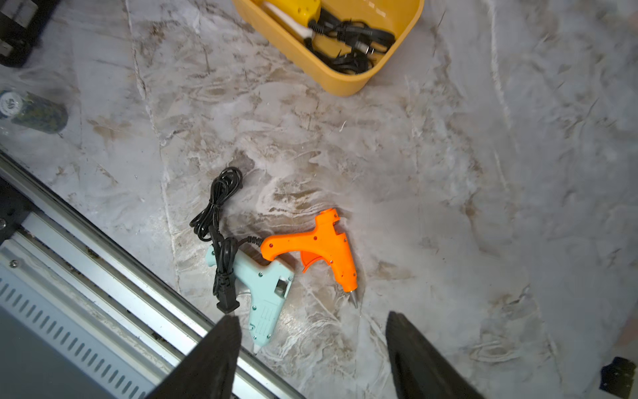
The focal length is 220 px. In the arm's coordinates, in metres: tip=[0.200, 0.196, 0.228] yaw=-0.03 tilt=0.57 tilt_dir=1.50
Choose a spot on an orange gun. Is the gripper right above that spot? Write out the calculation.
Orange gun: at (320, 244)
Spot straight below the gripper: (311, 256)
Error right in the image: about 0.012 m
Error up in the image: about 0.015 m
Image right, in the arm's axes = (cos(yaw), sin(yaw)) = (cos(-0.03), sin(-0.03)) = (1.000, -0.030)
Image up, in the arm's axes = (-sin(yaw), cos(yaw)) = (0.030, 1.000)
Move = error right * image right + error up * image up = 0.012 * (1.000, -0.030) + 0.015 * (0.030, 1.000) = (0.012, 0.015) m
New position = tip + move = (0.200, 0.196) + (0.012, 0.015) = (0.212, 0.211) m
Length of the move = sqrt(0.012^2 + 0.015^2) = 0.019 m
Lined up (within 0.02 m)? 0.019 < 0.02, so yes
